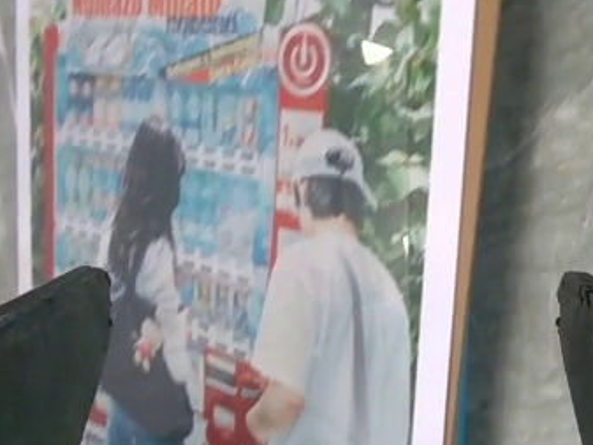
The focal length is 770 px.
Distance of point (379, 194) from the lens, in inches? Close to 11.3in.
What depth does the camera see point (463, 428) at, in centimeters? 30.3cm or so.
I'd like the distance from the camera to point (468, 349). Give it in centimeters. 29.8cm, roughly.
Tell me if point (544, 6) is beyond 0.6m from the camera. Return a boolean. false
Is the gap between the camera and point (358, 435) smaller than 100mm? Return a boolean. false
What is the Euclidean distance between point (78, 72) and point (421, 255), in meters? I'd say 0.228m.
